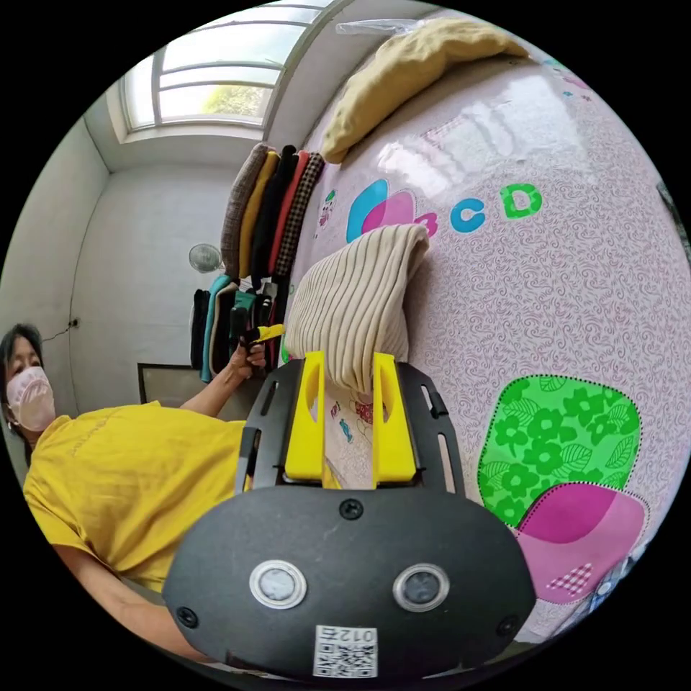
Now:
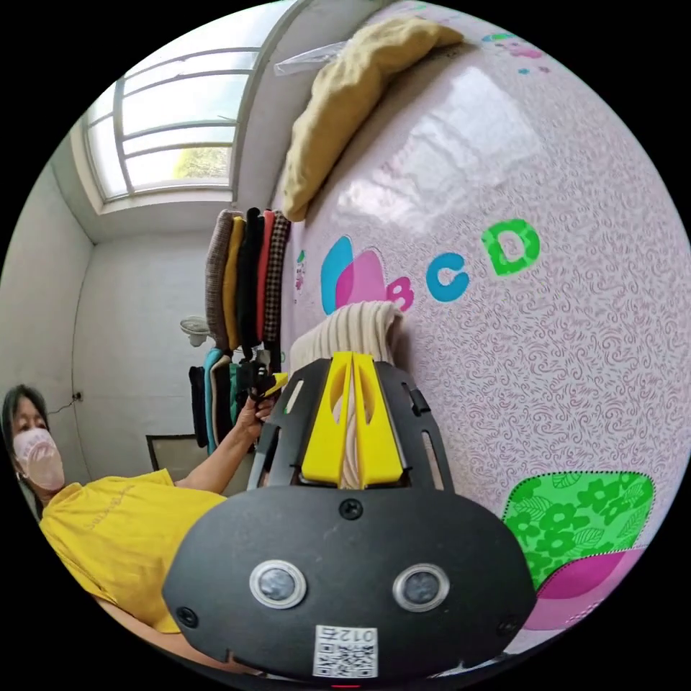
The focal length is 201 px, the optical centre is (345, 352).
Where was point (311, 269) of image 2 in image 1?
[339, 207]
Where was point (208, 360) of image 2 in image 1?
[215, 286]
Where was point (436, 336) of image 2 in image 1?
[451, 257]
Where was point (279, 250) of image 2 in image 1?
[307, 189]
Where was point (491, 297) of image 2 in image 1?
[499, 232]
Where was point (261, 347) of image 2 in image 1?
[269, 280]
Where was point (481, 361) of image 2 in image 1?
[485, 277]
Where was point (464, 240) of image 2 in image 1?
[486, 191]
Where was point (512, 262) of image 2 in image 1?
[519, 210]
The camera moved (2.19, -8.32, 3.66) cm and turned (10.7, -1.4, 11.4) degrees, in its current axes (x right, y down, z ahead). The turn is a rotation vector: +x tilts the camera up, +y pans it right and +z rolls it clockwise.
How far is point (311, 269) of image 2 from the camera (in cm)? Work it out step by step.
Match in image 1: (339, 207)
Lens distortion: too large to triangulate
Depth ≈ 54.6 cm
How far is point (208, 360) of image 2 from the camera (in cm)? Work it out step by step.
Match in image 1: (215, 286)
Lens distortion: too large to triangulate
Depth ≈ 90.8 cm
